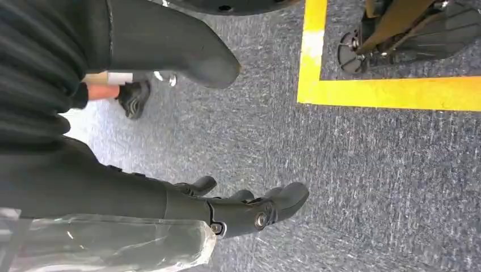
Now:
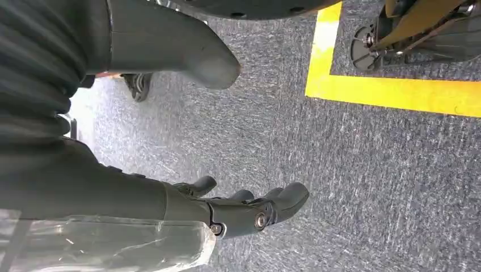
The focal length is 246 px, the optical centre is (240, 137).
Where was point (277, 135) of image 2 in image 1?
[272, 143]
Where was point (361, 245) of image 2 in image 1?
[365, 248]
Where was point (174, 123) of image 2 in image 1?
[170, 139]
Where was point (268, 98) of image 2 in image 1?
[261, 107]
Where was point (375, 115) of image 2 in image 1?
[367, 116]
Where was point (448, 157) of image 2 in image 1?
[441, 152]
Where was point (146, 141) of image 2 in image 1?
[141, 160]
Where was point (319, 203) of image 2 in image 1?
[319, 209]
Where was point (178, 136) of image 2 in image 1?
[174, 152]
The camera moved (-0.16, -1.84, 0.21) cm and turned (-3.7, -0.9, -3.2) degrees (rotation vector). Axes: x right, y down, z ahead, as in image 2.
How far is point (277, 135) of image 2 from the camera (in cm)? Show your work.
In image 1: (272, 143)
Lens distortion: small
With the camera's turn undone = (272, 143) rotated by (3.7, 0.9, 3.2) degrees = (276, 129)
Shift in y = 129 - 135 = -6 px, too small to triangulate
Estimated depth ≈ 76.7 cm
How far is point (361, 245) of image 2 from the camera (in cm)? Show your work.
In image 1: (365, 248)
Lens distortion: small
With the camera's turn undone = (365, 248) rotated by (3.7, 0.9, 3.2) degrees = (361, 237)
Shift in y = 237 - 245 = -8 px, too small to triangulate
Estimated depth ≈ 59.7 cm
